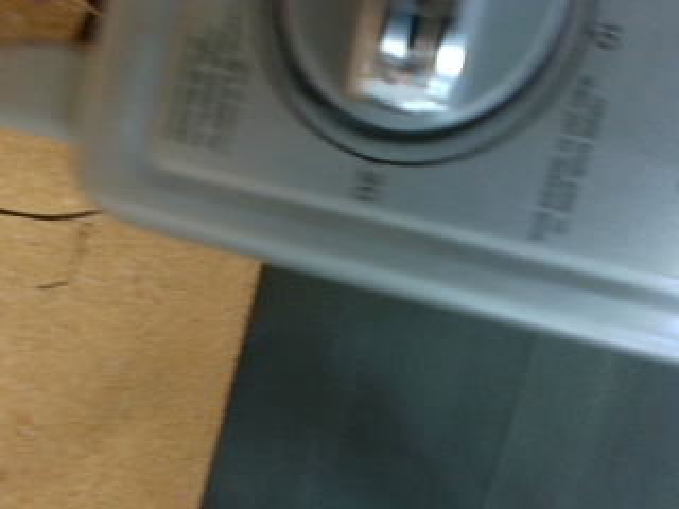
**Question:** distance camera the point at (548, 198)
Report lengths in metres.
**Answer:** approximately 0.085 metres

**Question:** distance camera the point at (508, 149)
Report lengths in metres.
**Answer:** approximately 0.085 metres

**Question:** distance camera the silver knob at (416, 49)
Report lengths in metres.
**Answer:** approximately 0.068 metres

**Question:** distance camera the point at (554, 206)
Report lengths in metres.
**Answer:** approximately 0.085 metres

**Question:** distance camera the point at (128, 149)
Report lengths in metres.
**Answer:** approximately 0.091 metres

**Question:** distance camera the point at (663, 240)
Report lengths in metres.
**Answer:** approximately 0.085 metres

